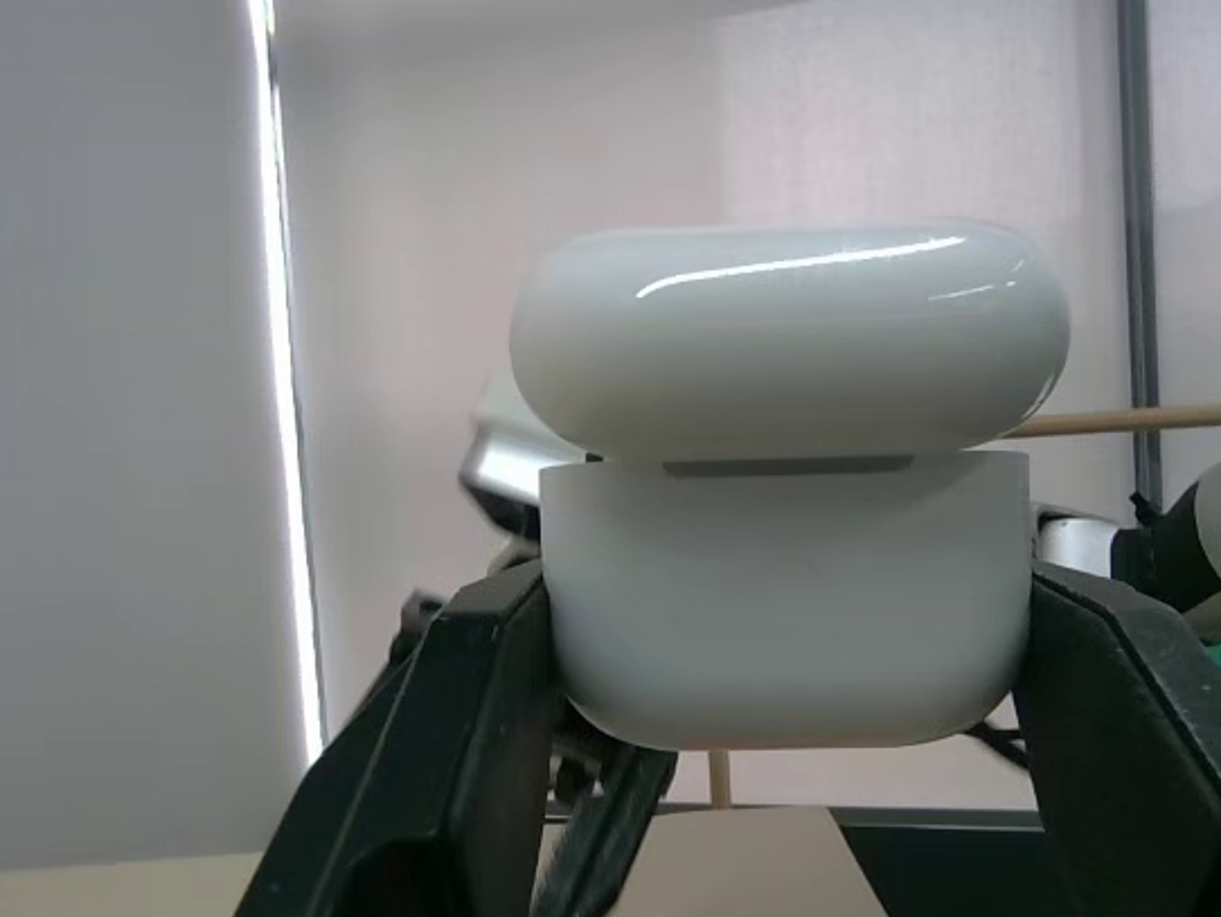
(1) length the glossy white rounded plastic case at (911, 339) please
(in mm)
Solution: Approx. 48 mm
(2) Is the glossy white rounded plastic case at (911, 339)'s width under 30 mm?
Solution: Yes
